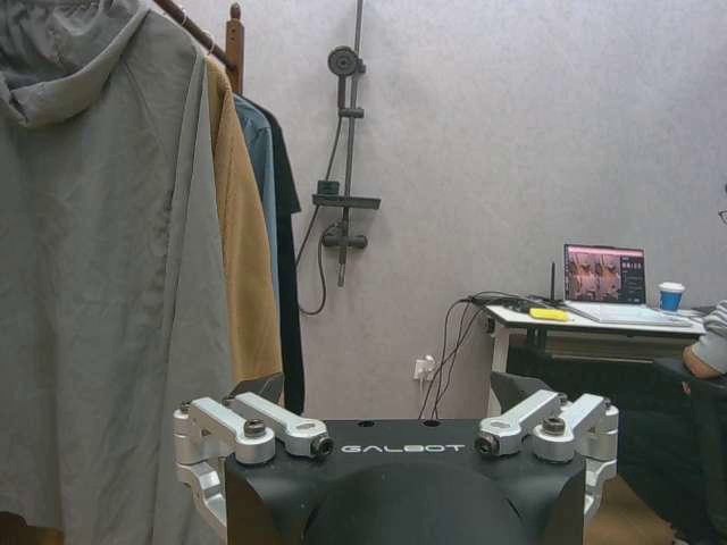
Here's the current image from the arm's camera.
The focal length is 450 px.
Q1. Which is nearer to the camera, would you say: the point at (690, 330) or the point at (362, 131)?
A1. the point at (690, 330)

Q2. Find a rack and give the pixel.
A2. (235, 39)

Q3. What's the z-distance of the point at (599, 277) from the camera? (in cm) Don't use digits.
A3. one hundred seventy-four centimetres

